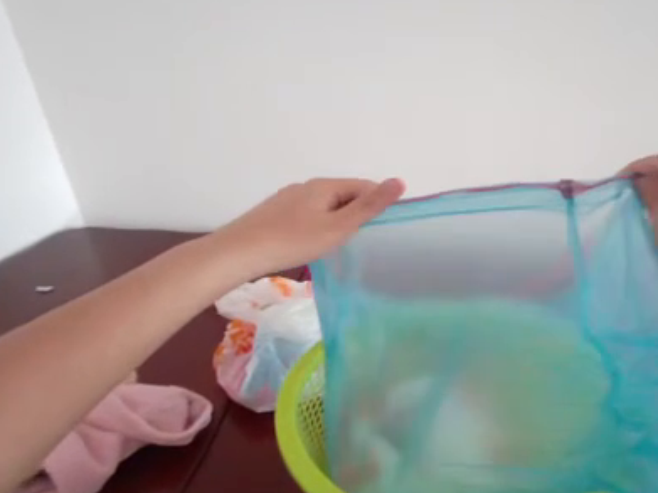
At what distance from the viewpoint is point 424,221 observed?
1.351ft

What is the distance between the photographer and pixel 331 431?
0.423m

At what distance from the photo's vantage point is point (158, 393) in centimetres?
62.3

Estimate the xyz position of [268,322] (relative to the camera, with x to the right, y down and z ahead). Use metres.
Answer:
(-0.067, 0.119, 0.659)

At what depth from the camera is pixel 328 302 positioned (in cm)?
43.2

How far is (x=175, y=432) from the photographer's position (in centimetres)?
58.0

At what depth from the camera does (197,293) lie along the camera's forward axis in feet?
1.195

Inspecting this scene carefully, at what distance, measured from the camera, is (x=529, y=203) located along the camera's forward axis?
385 millimetres

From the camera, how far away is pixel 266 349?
625 millimetres

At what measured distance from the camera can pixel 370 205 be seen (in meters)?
0.382
